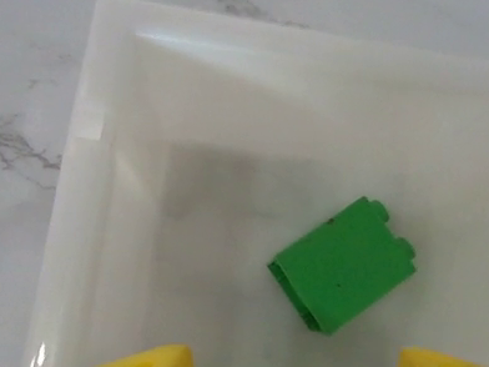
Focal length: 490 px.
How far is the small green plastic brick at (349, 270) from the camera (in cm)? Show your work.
True size ~ 3.1 cm
Edges: (319, 228), (372, 303)
Size in the image = sqrt((372 - 319)**2 + (303 - 228)**2) = 92 px
Distance from the camera = focal length * true size / size in the image = 490 * 3.1 / 92 = 16.5 cm
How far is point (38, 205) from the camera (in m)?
0.186
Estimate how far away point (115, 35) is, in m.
0.120
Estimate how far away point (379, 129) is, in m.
0.153
